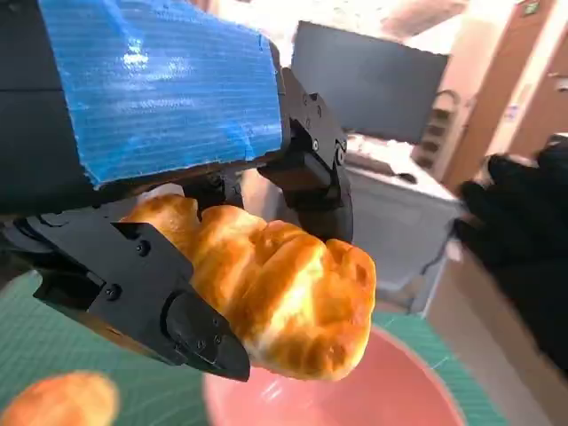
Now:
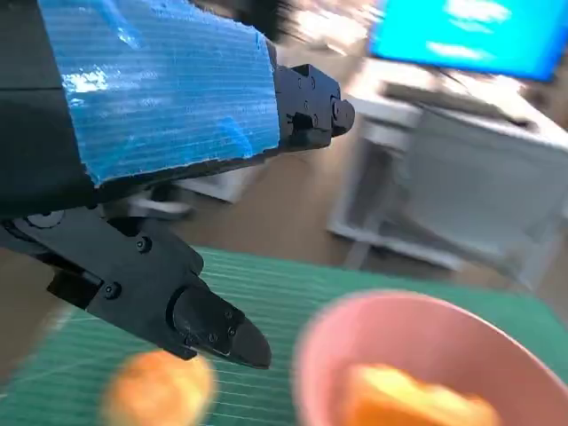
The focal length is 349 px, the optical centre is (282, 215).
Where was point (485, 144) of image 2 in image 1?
[379, 193]
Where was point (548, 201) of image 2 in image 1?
[432, 242]
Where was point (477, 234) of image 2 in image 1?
[379, 274]
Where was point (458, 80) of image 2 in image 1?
[358, 141]
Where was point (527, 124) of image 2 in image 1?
[412, 179]
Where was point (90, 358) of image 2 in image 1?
out of view
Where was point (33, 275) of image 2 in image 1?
out of view
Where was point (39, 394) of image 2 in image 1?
out of view
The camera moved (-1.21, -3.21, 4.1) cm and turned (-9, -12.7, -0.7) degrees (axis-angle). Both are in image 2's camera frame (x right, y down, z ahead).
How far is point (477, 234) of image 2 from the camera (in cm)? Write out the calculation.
Match in image 1: (379, 274)
Lens distortion: small
Corrected for the turn = (379, 274) rotated by (9, 12.7, 0.7) degrees = (467, 223)
Shift in y = 223 - 234 = -11 px
Pixels from centre = 223 - 215 = 8 px
Depth = (focal length * move down - pixels from centre * move ahead) / shift = (349 * (-3.21) - 8 * 4.1) / (-11) = (-1120.29 - 32.8) / (-11) = -1153.09 / (-11) = 104.8 cm
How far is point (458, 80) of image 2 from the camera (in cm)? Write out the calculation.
Match in image 1: (358, 141)
Lens distortion: small
Corrected for the turn = (358, 141) rotated by (9, 12.7, 0.7) degrees = (452, 74)
Shift in x = 452 - 458 = -6 px, too small to triangulate
Depth: about 148.3 cm
